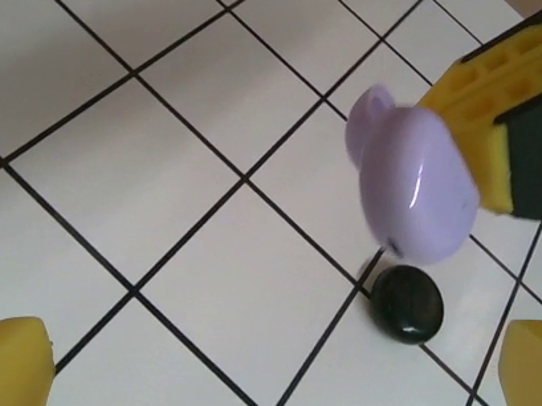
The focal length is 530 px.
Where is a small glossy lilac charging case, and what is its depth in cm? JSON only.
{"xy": [420, 199], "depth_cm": 13.7}
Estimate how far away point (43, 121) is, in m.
0.305
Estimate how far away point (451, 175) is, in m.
0.147
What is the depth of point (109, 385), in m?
0.257
